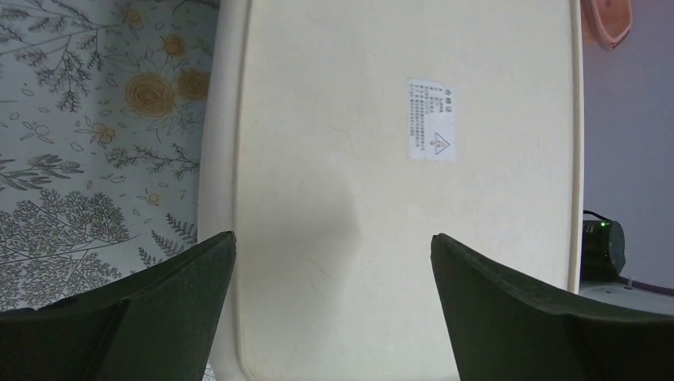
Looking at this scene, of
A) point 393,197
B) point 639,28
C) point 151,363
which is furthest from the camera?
point 639,28

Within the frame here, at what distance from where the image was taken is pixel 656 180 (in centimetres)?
63.9

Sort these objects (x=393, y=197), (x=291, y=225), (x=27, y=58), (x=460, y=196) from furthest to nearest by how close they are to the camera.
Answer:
1. (x=27, y=58)
2. (x=460, y=196)
3. (x=393, y=197)
4. (x=291, y=225)

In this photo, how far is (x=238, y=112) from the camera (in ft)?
0.52

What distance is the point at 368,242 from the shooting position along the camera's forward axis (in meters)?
0.18

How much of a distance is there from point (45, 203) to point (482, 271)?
1.045ft

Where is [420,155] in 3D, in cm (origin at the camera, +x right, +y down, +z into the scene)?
(4.7, -2.3, 19.9)

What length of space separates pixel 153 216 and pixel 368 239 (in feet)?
0.73

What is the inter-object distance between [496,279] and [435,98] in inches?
5.57

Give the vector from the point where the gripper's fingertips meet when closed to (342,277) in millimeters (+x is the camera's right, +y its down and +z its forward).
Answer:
(4, 24, 27)

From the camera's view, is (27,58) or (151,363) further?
(27,58)

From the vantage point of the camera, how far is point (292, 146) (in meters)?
0.17

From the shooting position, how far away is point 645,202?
2.151ft

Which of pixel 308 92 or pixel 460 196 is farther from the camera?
pixel 460 196

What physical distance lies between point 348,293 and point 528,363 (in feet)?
0.36

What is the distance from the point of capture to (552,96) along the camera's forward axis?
25.1cm

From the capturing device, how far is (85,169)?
280 mm

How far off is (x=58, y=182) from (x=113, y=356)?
0.887 feet

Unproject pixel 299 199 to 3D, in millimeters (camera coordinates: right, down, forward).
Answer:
(-19, 3, 169)

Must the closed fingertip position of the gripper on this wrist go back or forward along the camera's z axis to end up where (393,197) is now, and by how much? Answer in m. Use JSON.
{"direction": "forward", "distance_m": 0.041}

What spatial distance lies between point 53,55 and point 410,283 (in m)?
0.32

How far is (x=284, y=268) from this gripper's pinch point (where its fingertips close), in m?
0.03

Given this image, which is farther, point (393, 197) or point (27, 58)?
point (27, 58)

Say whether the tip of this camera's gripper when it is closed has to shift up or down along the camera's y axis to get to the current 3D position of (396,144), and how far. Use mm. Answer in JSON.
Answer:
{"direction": "up", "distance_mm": 47}

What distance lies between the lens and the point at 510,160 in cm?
23.1

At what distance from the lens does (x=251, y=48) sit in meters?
0.16

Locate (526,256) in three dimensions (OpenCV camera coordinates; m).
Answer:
(0.128, 0.043, 0.231)
